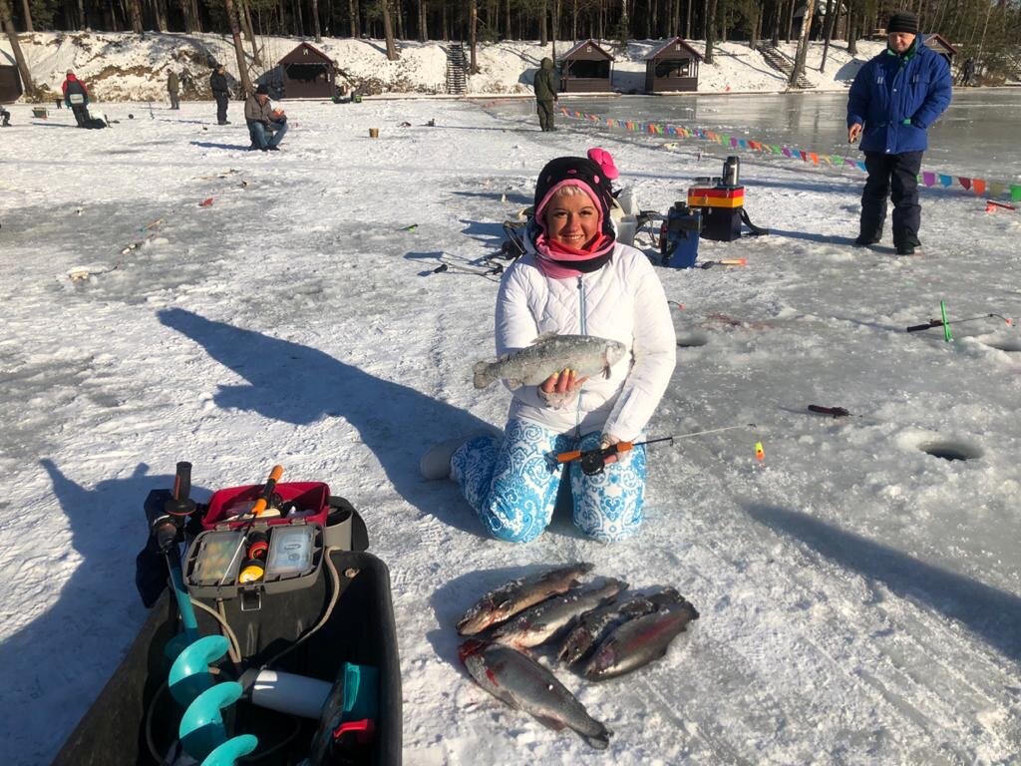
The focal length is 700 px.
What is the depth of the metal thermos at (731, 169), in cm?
783.0
